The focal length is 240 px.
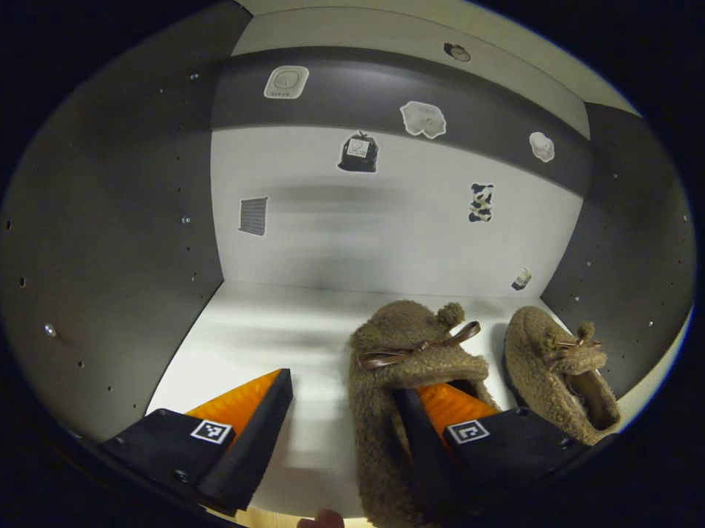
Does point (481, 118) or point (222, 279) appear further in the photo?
point (222, 279)

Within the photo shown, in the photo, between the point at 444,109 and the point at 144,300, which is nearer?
the point at 144,300

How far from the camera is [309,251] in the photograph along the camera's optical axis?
0.308 metres

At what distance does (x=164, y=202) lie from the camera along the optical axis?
134mm

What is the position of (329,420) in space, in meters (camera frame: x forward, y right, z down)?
(0.143, -0.016, 0.137)

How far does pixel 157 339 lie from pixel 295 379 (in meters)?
0.128

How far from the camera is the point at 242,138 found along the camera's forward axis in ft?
0.687

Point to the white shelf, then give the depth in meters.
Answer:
(255,329), 0.224 meters

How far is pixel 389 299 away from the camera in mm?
327

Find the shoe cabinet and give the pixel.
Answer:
[109, 242]

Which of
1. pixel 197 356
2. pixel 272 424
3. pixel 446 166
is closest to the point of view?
pixel 272 424

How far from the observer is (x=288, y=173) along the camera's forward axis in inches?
9.58

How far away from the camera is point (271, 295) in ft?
0.937

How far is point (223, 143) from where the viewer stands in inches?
8.16

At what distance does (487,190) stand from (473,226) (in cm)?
6.1

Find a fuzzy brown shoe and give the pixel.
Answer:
[388,389]

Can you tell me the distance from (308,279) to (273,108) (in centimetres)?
25.9

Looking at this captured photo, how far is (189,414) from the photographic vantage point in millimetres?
69

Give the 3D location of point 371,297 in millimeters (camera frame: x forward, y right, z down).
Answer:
(324, 26, 53)

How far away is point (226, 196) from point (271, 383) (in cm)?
24.4
